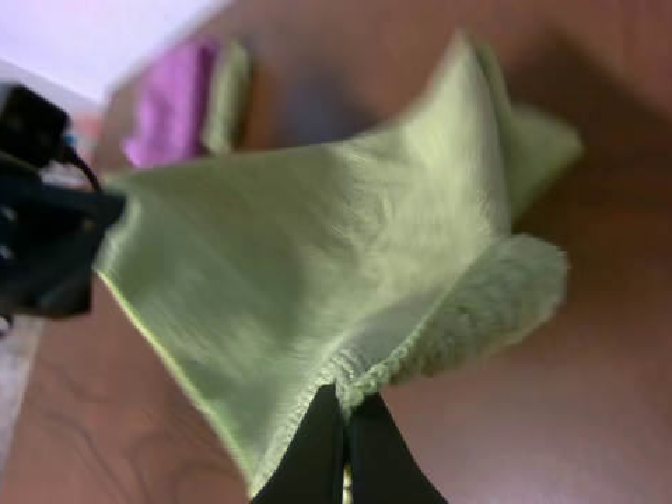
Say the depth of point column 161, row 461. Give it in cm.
Approximately 42.5 centimeters.
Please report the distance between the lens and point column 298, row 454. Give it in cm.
Approximately 6.4 centimeters.
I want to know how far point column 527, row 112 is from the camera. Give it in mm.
Approximately 246 millimeters.
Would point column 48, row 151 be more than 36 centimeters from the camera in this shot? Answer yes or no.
No.
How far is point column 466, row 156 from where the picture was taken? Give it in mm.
Approximately 244 millimeters.
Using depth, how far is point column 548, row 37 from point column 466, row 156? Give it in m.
Approximately 0.083 meters.
